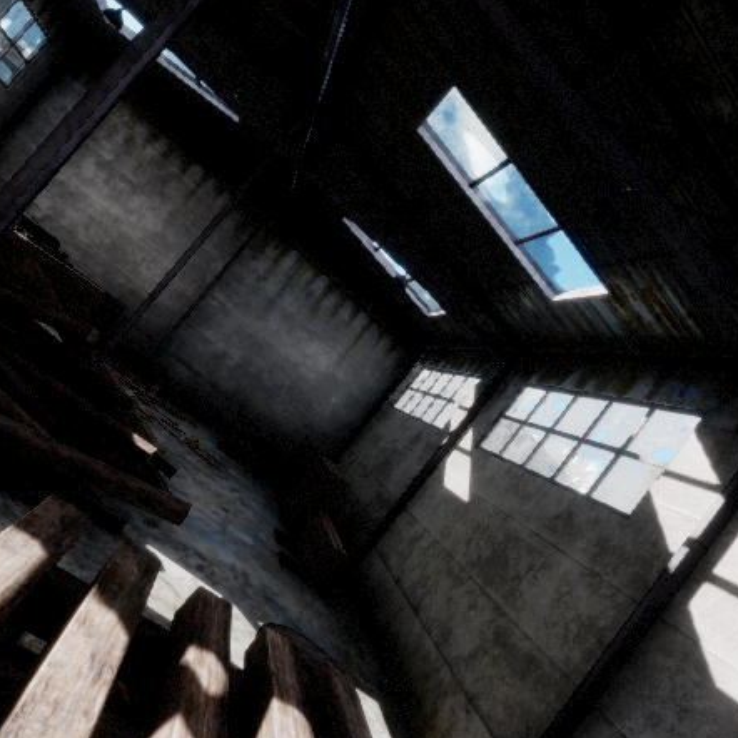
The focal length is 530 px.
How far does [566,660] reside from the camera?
687 cm

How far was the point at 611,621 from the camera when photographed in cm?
674

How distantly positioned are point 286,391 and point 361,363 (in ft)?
10.6

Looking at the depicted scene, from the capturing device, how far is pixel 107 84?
4619 millimetres

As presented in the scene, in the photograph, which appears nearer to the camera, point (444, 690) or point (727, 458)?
point (727, 458)

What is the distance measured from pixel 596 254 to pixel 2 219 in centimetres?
821

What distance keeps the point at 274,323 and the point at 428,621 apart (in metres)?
13.8

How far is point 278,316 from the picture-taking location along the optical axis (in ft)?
68.9

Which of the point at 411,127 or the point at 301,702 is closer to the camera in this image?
the point at 301,702

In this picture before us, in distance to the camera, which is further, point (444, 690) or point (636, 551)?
point (444, 690)

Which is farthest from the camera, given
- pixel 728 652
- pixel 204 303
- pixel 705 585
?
pixel 204 303

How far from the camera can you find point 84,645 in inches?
80.5

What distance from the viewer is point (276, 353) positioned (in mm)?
21068

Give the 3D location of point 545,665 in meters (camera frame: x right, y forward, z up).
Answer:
(2.46, 7.08, -4.15)

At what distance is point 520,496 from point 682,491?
11.0 ft

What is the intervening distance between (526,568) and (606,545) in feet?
5.03

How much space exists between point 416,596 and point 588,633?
4430mm

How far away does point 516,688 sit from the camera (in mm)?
7182

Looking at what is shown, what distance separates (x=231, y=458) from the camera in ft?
57.7

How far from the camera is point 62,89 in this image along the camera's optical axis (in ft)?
62.6

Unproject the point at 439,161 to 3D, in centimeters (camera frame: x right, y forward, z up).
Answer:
(139, 1070, 400)

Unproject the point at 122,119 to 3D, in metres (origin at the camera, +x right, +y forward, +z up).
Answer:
(-8.49, 19.52, 8.54)

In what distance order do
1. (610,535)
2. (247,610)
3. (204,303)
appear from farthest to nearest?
1. (204,303)
2. (247,610)
3. (610,535)
